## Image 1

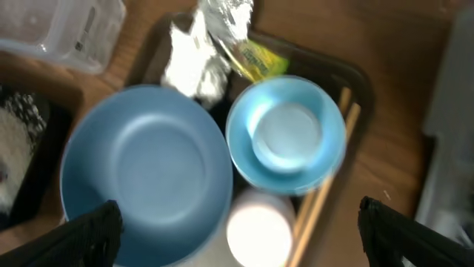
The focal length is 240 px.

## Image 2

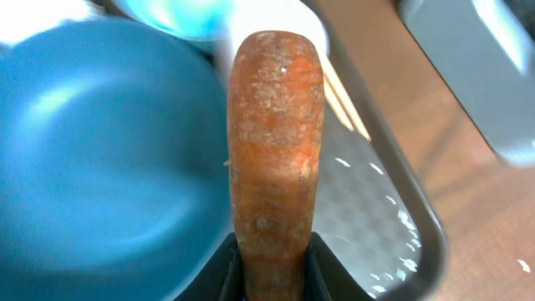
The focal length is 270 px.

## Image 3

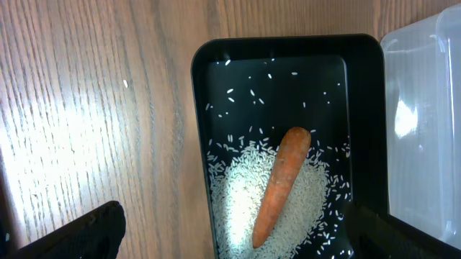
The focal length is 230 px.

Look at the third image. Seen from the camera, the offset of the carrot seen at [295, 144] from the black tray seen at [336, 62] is 5.5 cm to the left, 8.9 cm down and 3.4 cm back.
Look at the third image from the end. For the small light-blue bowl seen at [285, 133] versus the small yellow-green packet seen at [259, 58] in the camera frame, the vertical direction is down.
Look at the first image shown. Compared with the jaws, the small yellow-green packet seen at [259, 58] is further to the right in the image.
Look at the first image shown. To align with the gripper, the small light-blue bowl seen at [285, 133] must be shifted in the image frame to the left.
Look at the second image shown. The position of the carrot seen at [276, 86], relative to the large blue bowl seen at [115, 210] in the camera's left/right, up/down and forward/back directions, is 12.4 cm to the right, 6.3 cm up and 14.7 cm back.
